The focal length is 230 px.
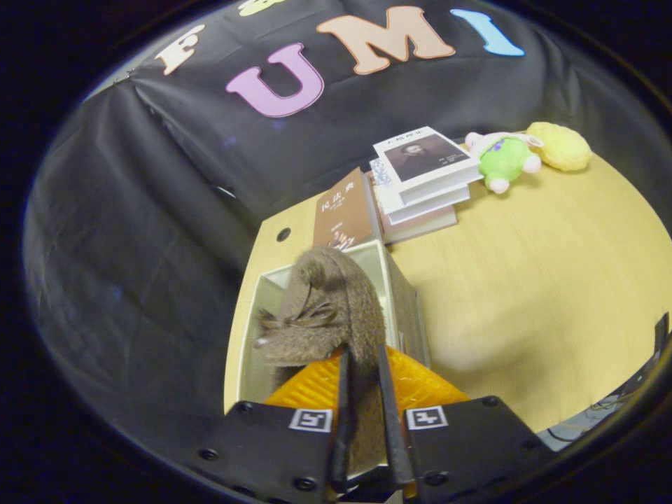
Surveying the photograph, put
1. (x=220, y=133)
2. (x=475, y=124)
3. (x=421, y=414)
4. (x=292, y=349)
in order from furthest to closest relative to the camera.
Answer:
(x=220, y=133) → (x=475, y=124) → (x=292, y=349) → (x=421, y=414)

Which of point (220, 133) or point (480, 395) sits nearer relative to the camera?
point (480, 395)

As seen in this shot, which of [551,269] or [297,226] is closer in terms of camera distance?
[551,269]

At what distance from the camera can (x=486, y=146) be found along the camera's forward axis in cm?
35.0

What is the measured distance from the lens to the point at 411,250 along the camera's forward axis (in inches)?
16.39

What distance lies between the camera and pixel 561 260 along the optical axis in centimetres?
24.0

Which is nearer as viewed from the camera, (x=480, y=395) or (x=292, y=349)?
(x=292, y=349)

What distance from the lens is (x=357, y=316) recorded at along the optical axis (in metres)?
0.137

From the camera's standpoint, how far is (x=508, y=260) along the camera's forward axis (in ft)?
0.995

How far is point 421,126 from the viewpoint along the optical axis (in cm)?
64.3

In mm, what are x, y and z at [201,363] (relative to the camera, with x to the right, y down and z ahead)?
(-473, 417, 589)

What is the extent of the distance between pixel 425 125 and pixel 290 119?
0.470 meters

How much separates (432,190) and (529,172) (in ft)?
0.709

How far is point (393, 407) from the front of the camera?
0.067m

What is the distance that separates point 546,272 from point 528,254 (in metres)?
0.051

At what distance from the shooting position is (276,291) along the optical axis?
1.137 ft

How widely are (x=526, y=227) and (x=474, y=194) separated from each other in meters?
0.145

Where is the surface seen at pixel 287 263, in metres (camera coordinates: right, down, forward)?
(-0.131, 0.034, 0.604)

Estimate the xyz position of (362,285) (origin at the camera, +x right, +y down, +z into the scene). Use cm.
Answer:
(1.7, 2.6, 15.3)

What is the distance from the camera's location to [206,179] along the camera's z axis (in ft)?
2.705

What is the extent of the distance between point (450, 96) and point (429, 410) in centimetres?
86.3

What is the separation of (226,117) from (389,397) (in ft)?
3.193

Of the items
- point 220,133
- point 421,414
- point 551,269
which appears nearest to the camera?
point 421,414
